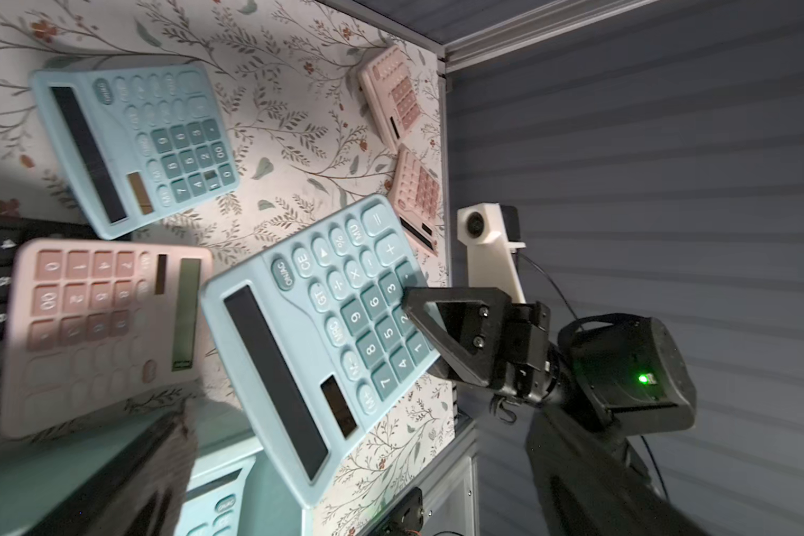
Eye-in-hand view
Give your best guess for how wide the blue calculator at [137, 132] is.
[1] 5.6 in [2] 3.5 in [3] 2.1 in

1

Estimate depth: the pink calculator at [108, 331].
[1] 18.2 in [2] 10.7 in [3] 6.4 in

2

